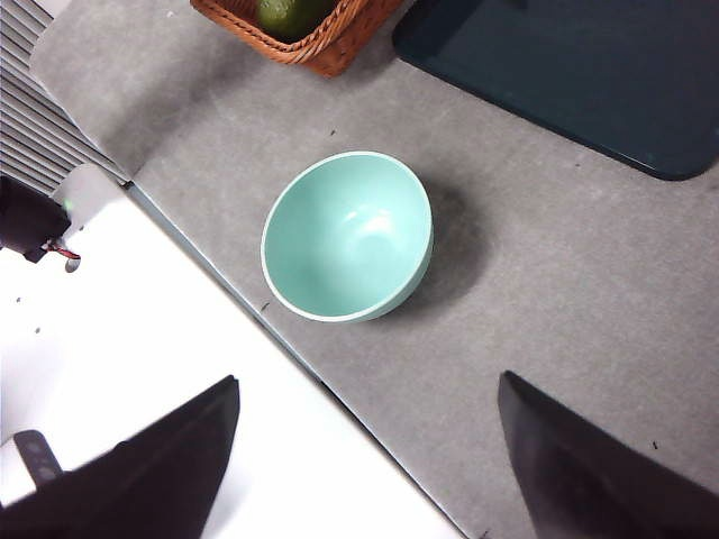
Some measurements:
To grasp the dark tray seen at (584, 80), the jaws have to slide right.
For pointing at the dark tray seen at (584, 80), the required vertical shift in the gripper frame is up.
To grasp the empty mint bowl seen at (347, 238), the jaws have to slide left.
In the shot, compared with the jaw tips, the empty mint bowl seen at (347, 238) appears higher.
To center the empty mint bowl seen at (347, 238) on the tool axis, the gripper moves 16mm left and 46mm down.
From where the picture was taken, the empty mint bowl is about 383mm away.
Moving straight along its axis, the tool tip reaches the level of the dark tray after 279mm.
